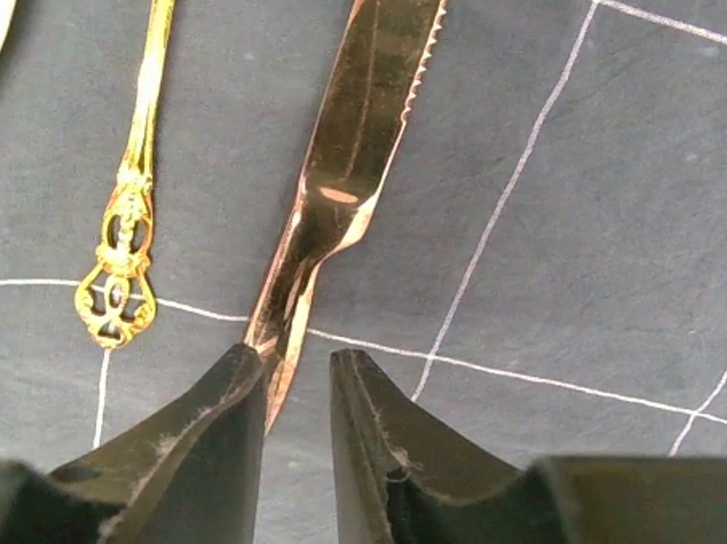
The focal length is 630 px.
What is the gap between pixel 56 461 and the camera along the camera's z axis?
0.186m

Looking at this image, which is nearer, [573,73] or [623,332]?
[573,73]

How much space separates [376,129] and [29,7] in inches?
3.06

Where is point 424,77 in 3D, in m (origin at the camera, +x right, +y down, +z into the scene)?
(0.013, -0.043, 0.142)

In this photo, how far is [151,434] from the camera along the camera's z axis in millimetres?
86

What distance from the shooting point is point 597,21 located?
14.0 cm

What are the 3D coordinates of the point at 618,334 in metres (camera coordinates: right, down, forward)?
(0.071, 0.018, 0.183)

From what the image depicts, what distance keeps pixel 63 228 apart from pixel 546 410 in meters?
0.146

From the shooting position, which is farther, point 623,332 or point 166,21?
point 623,332

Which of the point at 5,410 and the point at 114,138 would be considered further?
the point at 5,410

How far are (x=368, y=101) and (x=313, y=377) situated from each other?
0.079 meters

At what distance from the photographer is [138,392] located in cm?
17.6

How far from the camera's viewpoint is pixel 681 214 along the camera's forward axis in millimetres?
167

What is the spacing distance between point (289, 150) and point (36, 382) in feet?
0.325

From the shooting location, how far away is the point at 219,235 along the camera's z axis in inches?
6.08

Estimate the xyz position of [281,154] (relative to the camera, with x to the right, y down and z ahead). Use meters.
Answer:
(-0.019, -0.027, 0.147)

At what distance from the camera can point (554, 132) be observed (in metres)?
0.152

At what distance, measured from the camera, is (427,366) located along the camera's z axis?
18.2 centimetres

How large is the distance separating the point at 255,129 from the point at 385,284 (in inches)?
2.09

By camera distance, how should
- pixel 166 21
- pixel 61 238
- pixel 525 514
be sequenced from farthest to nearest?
pixel 61 238
pixel 166 21
pixel 525 514

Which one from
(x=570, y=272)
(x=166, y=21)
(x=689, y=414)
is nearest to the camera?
(x=166, y=21)

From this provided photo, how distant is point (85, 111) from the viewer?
135 millimetres

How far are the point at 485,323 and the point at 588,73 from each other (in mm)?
69
